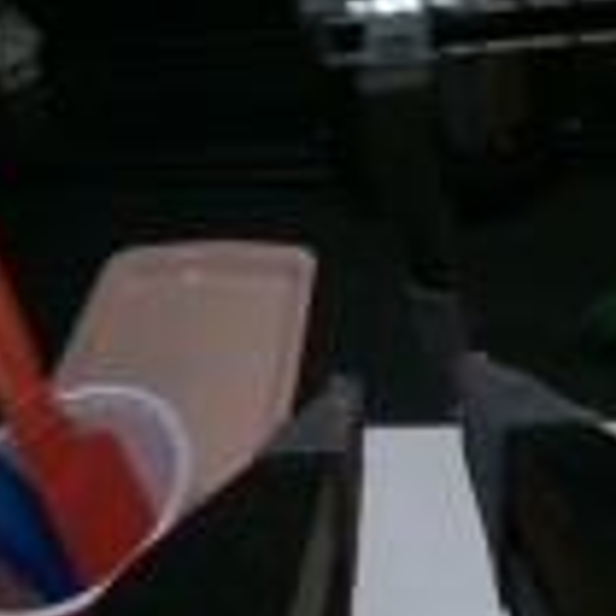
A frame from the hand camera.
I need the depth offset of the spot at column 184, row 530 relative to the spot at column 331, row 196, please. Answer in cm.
-56.0 centimetres, approximately.
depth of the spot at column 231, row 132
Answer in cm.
73.8 centimetres from the camera.
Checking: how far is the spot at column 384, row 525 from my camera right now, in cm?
Estimated at 46.0 centimetres.
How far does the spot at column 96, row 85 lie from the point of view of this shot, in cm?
That's 82.4 centimetres.
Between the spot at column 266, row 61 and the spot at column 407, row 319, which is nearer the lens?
It looks like the spot at column 407, row 319 is nearer.
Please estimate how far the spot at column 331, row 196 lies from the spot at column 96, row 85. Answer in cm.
27.7 centimetres or so.
